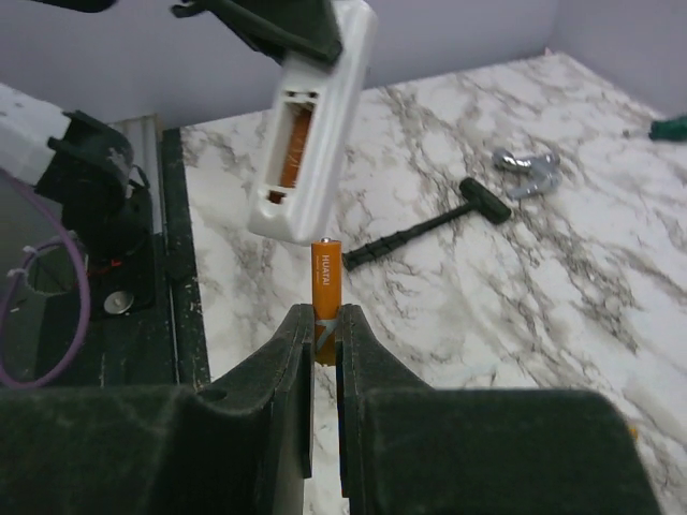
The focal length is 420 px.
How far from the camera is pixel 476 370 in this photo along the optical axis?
37.8 cm

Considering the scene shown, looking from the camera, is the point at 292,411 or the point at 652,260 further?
the point at 652,260

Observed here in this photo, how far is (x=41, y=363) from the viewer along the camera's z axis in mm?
394

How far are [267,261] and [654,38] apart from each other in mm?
668

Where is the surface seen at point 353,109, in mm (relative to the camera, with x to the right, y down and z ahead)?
(4, -78, 220)

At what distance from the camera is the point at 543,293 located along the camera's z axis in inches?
16.90

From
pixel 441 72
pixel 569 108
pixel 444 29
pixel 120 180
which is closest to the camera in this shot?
pixel 120 180

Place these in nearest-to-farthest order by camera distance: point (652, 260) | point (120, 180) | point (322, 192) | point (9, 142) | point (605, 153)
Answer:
point (322, 192), point (9, 142), point (120, 180), point (652, 260), point (605, 153)

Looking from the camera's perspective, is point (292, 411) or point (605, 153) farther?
point (605, 153)

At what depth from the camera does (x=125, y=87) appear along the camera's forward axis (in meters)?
0.636

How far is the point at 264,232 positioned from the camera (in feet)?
0.741

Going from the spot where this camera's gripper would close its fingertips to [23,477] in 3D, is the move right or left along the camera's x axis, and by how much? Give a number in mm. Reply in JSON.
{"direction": "left", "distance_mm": 17}

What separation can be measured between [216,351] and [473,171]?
1.288 feet

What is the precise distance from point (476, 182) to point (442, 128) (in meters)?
0.160

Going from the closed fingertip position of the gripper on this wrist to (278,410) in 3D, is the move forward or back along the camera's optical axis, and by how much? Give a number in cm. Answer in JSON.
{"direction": "back", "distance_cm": 7.9}

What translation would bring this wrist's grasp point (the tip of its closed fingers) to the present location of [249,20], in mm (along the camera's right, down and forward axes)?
(-45, -146, 71)

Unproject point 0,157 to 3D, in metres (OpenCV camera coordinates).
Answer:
(-0.293, -0.087, 0.353)

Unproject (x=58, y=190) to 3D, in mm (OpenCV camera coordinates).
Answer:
(-263, -63, 381)

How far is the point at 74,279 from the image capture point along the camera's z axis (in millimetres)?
462

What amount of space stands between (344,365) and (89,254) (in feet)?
1.540

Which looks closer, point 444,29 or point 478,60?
point 444,29

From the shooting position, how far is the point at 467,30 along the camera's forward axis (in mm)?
744

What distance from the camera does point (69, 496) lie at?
0.029 metres

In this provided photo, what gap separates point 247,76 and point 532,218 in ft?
1.598

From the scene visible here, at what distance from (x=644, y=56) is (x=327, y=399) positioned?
712mm

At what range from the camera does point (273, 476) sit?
6.4 centimetres

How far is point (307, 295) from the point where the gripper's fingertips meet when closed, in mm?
292
